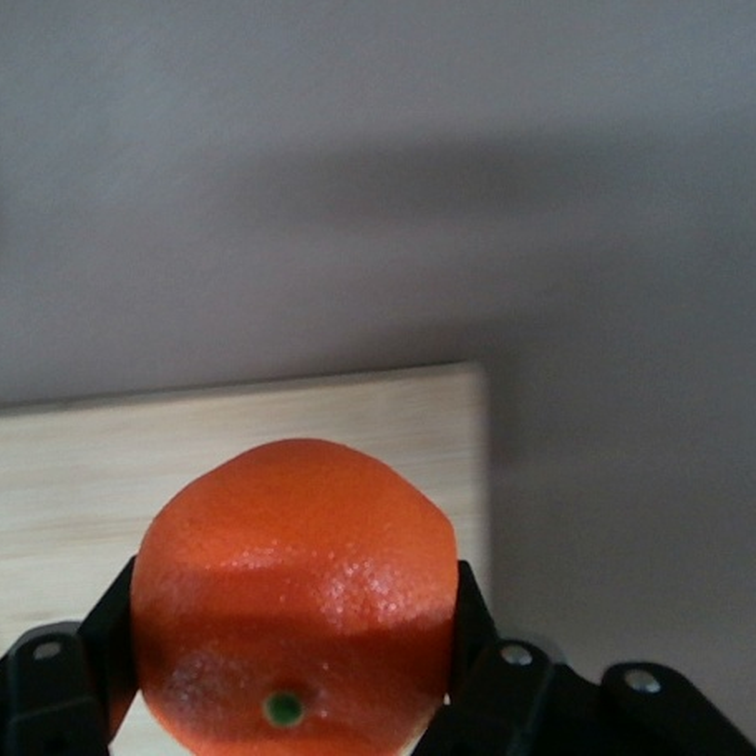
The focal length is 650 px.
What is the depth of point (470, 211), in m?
0.276
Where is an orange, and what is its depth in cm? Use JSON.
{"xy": [295, 572], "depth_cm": 12.1}
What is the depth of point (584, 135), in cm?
26.8
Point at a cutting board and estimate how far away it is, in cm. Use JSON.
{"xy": [38, 499], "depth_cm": 29.8}
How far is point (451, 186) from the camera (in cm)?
27.2
